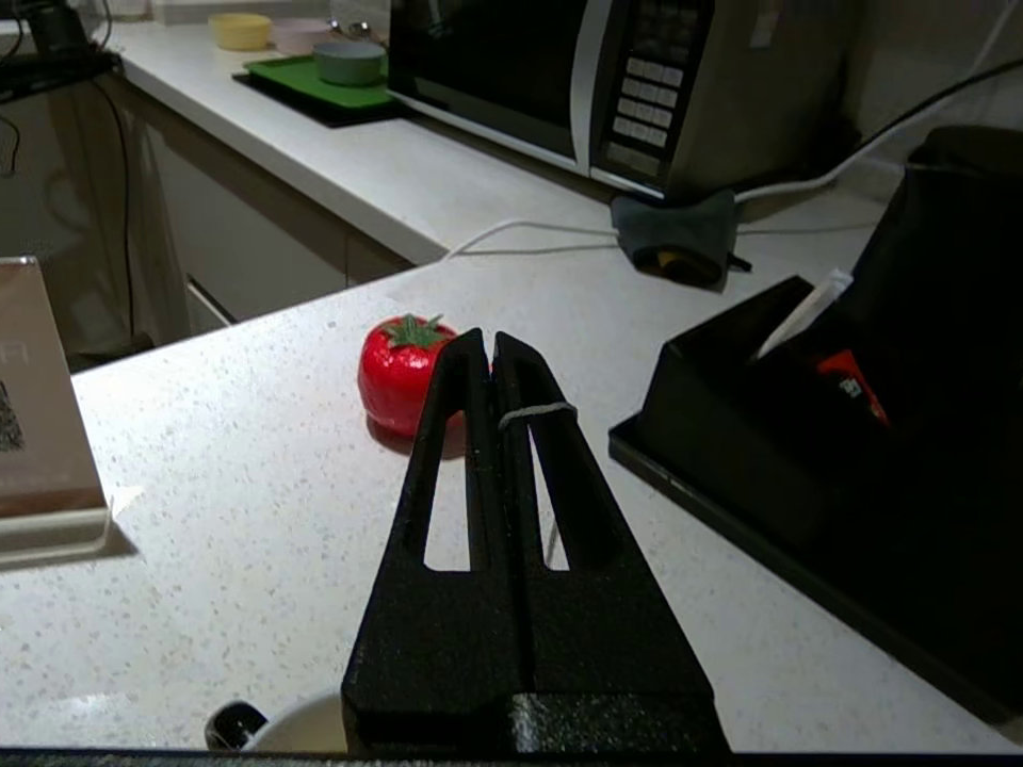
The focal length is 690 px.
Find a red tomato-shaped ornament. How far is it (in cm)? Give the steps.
Position in the image: (402, 344)
Endpoints: (375, 421), (419, 317)
Apparent size = √((419 − 375)² + (421 − 317)²) = 113 px
True size ≈ 7.2 cm
Distance from the camera = focal length × true size ÷ apparent size = 690 × 7.2 ÷ 113 = 44.0 cm
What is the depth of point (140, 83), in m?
1.150
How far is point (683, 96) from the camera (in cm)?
66.1
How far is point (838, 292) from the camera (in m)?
0.463
